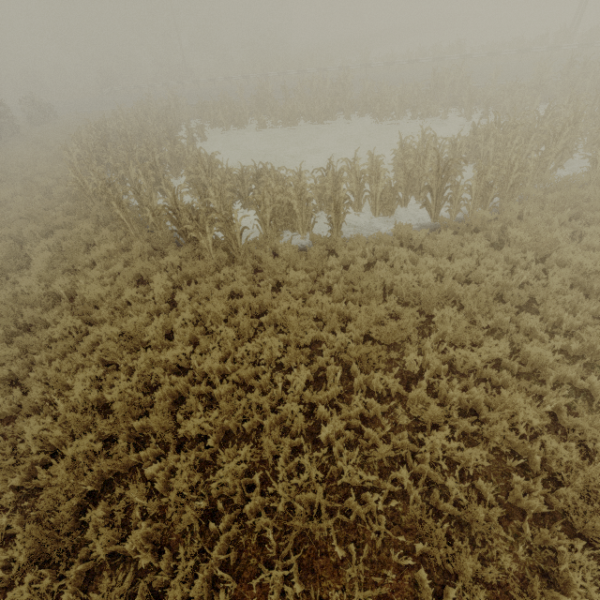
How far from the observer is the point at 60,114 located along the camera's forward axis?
102 ft

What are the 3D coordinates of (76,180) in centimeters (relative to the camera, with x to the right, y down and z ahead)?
(-903, -483, 1212)

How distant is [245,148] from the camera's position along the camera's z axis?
60.5ft

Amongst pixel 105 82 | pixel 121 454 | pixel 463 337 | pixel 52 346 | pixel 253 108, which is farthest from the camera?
pixel 105 82

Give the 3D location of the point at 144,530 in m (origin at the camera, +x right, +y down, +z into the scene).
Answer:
(-2.02, 3.00, 3.91)

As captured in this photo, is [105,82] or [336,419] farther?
[105,82]

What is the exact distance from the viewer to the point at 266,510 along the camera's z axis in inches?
167

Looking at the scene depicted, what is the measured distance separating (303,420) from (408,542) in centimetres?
192

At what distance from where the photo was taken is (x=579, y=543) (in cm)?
342

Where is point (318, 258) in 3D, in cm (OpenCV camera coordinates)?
(46, -105, 754)

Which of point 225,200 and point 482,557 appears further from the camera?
point 225,200

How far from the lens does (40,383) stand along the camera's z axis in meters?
5.62

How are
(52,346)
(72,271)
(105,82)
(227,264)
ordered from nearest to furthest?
(52,346)
(227,264)
(72,271)
(105,82)

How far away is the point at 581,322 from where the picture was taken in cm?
568

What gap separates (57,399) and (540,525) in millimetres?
8205

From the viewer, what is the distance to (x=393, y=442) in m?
4.64

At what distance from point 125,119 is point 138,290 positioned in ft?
54.4

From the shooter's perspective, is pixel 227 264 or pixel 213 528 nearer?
pixel 213 528

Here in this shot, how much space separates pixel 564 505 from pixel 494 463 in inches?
33.3

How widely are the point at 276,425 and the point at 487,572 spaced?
305 centimetres

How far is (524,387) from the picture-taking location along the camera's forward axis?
15.8 ft
